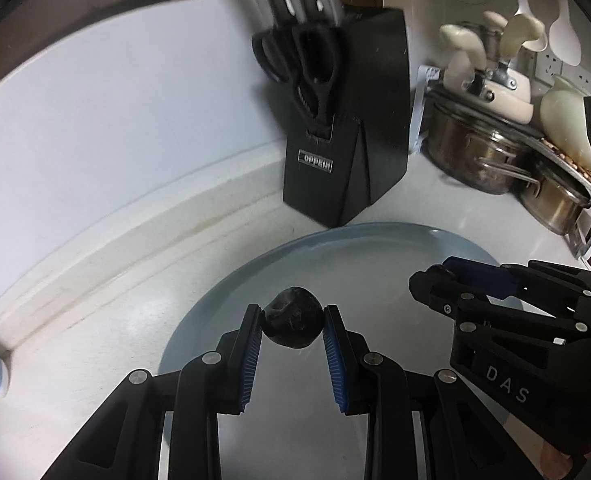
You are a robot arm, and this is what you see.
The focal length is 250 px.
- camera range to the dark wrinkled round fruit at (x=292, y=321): 10 centimeters
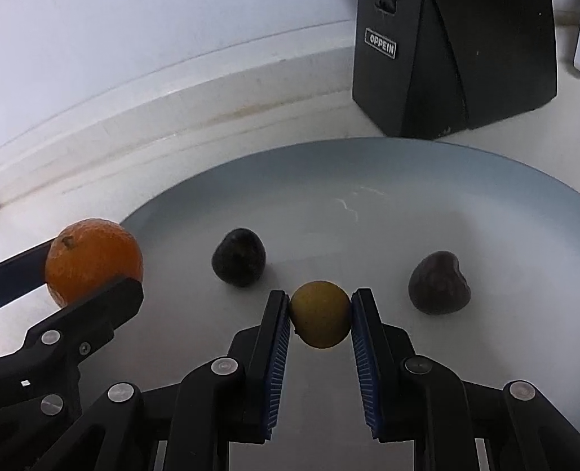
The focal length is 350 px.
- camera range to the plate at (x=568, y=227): 14 centimeters
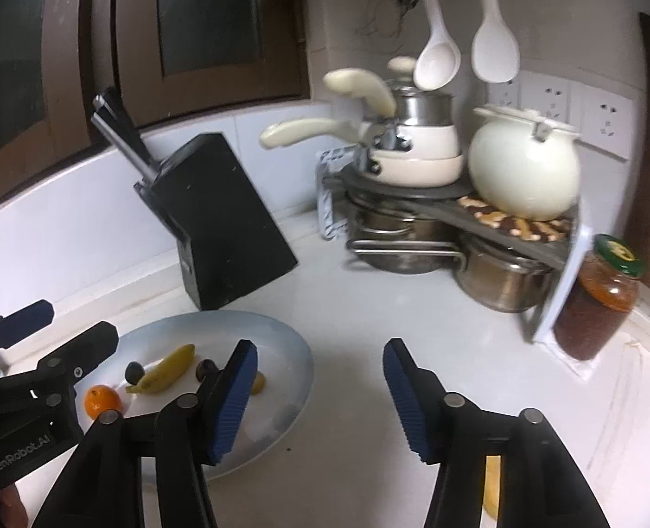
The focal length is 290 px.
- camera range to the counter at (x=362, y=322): 35 centimeters
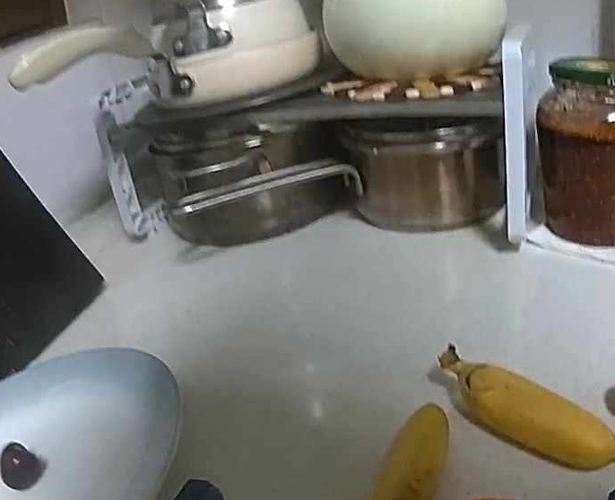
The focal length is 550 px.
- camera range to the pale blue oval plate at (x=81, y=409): 34 centimeters
